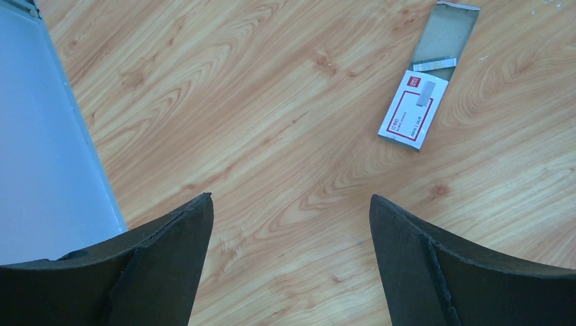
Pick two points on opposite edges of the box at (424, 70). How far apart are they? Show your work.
True size ≈ 3.9 cm
Edge pixels: (409, 63), (449, 81)
Apparent size = sqrt((449 - 409)^2 + (81 - 63)^2) = 44 px
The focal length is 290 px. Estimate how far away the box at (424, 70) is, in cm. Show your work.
Depth = focal length * true size / apparent size = 290 * 3.9 / 44 = 25.7 cm
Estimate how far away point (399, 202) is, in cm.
27.9
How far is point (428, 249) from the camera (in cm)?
8.6
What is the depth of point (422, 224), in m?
0.104
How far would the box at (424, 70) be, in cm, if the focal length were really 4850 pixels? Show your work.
Depth = focal length * true size / apparent size = 4850 * 3.9 / 44 = 429.9 cm
